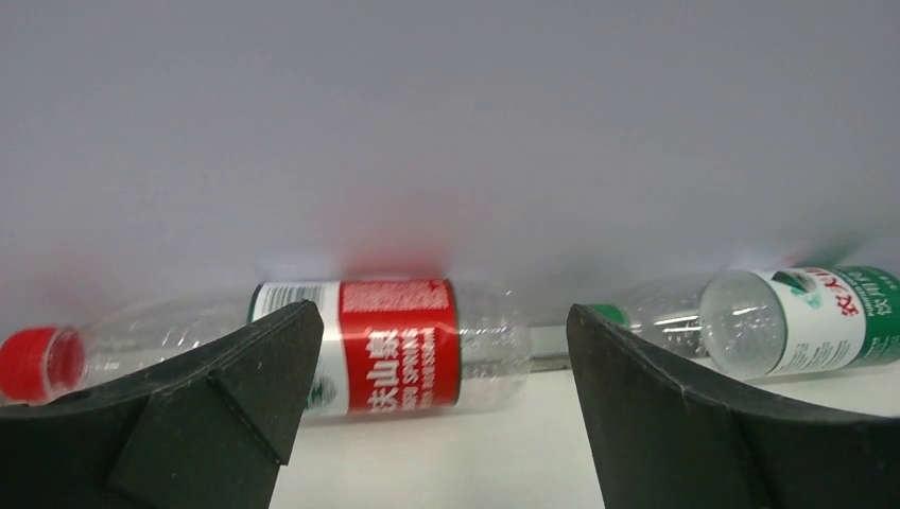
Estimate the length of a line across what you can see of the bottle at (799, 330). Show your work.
Physical size ≈ 6.0 cm
Opposite edges: (798, 268), (801, 371)
Size in pixels = √((801 − 798)² + (371 − 268)²) = 103 px
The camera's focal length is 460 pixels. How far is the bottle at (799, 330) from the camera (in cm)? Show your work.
Distance from the camera = focal length × physical size ÷ size in pixels = 460 × 6.0 ÷ 103 = 26.8 cm
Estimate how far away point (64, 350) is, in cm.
21.2
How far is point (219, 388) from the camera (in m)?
0.087
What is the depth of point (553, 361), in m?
0.267
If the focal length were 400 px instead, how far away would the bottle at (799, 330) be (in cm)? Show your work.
Distance from the camera = focal length × physical size ÷ size in pixels = 400 × 6.0 ÷ 103 = 23.3 cm
